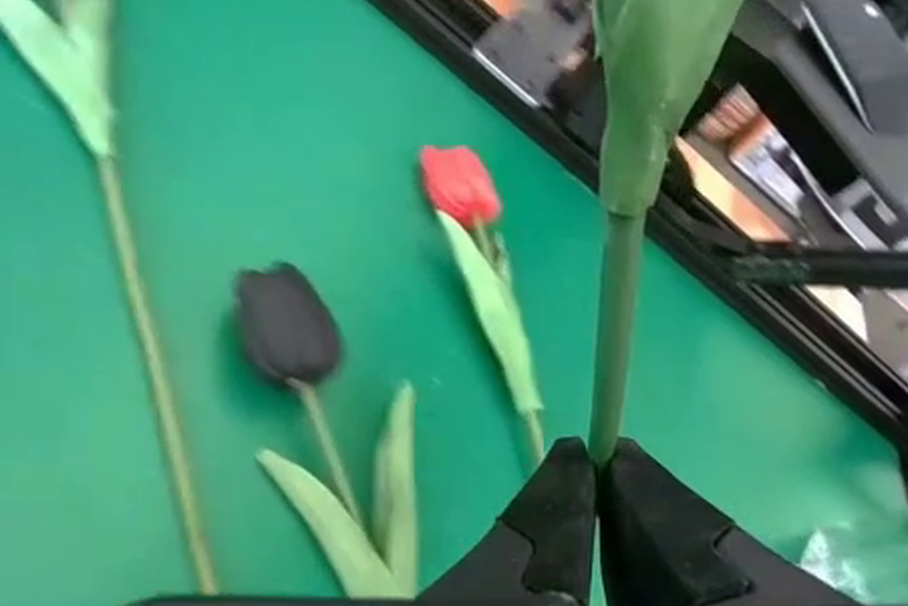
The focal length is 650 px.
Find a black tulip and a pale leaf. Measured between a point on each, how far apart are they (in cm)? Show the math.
Black tulip: at (284, 317), depth ≈ 22.6 cm
Pale leaf: at (486, 286), depth ≈ 31.0 cm
Gap in the image plane ≈ 6.9 cm
Depth gap = 31.0 - 22.6 = 8.4 cm
Distance = √(gap in the image plane² + depth gap²) = √(6.9² + 8.4²) = 10.9 cm
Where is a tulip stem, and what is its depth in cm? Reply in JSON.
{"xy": [303, 387], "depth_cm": 22.7}
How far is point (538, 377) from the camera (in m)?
0.324
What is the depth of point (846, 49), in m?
0.772
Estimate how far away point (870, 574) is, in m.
0.354
